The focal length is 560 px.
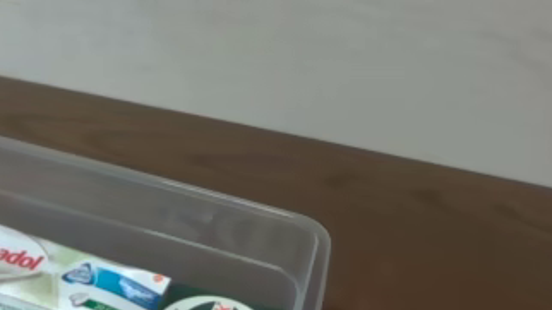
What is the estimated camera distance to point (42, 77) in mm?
640

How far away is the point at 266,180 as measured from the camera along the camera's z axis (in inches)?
20.44

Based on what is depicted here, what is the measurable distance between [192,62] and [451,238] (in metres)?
0.320

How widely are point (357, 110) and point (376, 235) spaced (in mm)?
176

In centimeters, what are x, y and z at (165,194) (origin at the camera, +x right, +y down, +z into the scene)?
(-6.0, 2.1, 29.4)

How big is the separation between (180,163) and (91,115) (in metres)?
0.133

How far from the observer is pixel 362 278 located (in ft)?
1.348

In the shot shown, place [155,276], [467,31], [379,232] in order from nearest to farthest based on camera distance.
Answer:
[155,276]
[379,232]
[467,31]

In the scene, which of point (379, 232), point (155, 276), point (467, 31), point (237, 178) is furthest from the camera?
point (467, 31)

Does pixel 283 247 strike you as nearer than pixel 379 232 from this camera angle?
Yes

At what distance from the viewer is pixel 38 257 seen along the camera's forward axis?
11.32 inches

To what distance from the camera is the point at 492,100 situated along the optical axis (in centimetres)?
57.9

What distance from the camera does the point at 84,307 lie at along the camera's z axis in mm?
262

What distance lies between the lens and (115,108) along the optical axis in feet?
2.010

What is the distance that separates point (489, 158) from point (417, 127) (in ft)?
0.271

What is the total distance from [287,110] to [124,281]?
0.362 metres

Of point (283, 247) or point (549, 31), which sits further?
point (549, 31)

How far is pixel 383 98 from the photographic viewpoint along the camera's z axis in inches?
23.36

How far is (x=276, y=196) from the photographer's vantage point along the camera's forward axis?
49.9 centimetres

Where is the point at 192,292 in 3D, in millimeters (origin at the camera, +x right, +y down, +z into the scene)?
(-43, 71, 283)

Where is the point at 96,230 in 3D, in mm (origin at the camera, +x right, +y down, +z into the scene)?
(-103, 43, 309)

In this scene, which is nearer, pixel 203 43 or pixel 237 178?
pixel 237 178

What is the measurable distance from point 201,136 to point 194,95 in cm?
6.1
